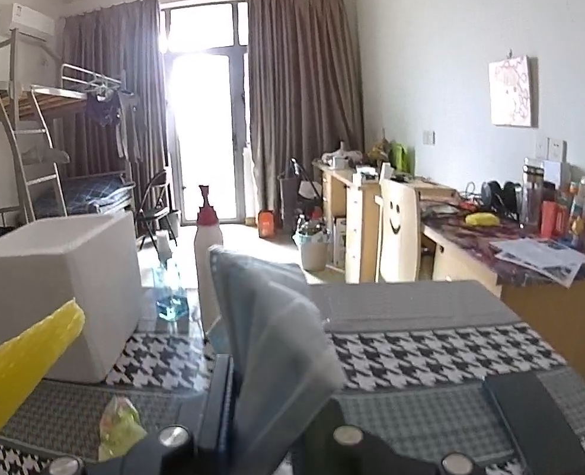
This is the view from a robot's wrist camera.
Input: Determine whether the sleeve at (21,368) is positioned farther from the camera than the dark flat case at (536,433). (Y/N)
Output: N
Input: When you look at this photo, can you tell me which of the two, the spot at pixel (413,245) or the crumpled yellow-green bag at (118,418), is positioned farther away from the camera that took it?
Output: spot at pixel (413,245)
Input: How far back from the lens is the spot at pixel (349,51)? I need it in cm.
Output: 353.6
